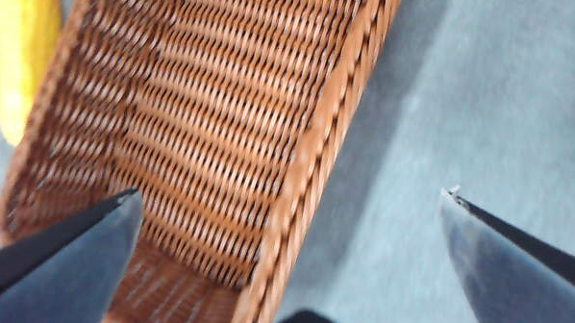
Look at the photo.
The wicker basket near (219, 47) — how far ahead of the fingertips along the approach axis? Round it. Write numbers in words.
eighteen centimetres
In this wrist-cam shot, is the wicker basket on the left or the right side of the fingers?
left
In the eye-in-hand camera, how far vertically is the wicker basket from the gripper's approach line? Round it. Write numbers in words.
up one centimetre
